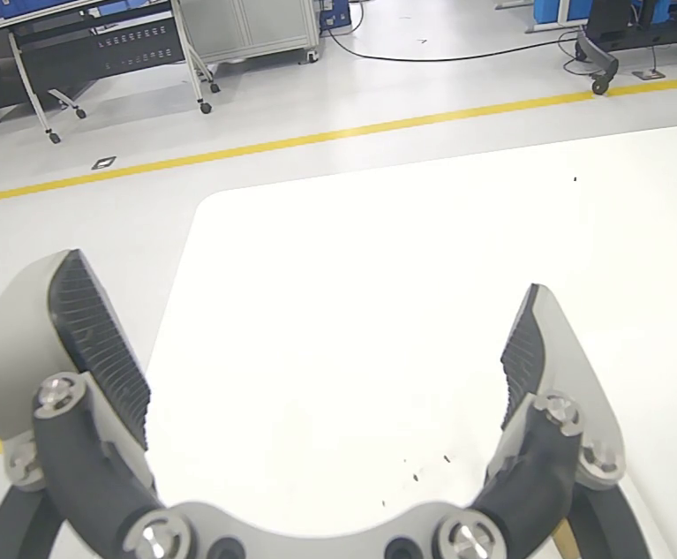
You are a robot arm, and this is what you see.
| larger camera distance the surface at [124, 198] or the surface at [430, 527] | the surface at [124, 198] |
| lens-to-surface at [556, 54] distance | 2.35 meters |
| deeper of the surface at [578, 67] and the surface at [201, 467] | the surface at [578, 67] |
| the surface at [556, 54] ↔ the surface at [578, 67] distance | 0.23 meters |
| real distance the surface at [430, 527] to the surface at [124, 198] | 2.21 meters |
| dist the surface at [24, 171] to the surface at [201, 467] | 2.83 meters |
